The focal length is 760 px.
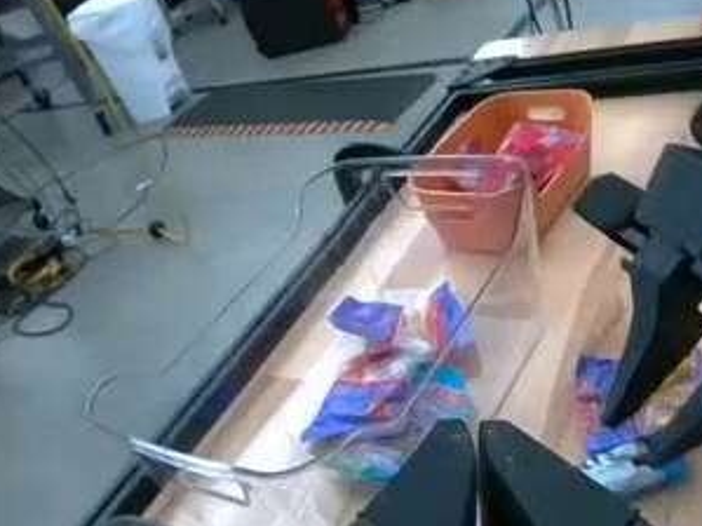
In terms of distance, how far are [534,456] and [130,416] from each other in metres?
2.136

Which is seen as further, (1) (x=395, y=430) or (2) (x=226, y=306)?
(2) (x=226, y=306)

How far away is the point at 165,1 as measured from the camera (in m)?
5.442

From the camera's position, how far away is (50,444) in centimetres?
210.8

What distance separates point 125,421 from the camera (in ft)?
6.815

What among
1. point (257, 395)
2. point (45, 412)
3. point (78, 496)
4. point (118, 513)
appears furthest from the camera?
point (45, 412)

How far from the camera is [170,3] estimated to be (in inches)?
215.76

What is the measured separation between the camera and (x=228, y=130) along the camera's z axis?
3710mm

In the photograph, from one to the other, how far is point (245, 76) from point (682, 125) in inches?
152.69

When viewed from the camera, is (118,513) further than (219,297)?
No

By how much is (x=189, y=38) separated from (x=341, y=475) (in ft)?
17.246

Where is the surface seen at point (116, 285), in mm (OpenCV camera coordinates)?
(-835, 85, 2787)

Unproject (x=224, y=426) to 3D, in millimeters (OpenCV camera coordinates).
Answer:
(-86, 112, 518)

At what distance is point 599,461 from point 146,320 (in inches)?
89.42

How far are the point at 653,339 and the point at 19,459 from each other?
6.935 feet

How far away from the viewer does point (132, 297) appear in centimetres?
267.3

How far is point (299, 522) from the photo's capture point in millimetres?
424

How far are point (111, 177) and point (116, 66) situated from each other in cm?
68.3

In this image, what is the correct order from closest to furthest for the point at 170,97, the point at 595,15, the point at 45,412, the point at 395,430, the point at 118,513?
1. the point at 395,430
2. the point at 118,513
3. the point at 45,412
4. the point at 595,15
5. the point at 170,97

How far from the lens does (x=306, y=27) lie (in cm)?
421.0

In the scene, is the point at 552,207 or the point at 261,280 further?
the point at 261,280

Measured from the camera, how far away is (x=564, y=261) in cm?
53.6

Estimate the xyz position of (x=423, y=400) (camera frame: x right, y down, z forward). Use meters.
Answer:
(0.043, 0.081, 0.441)
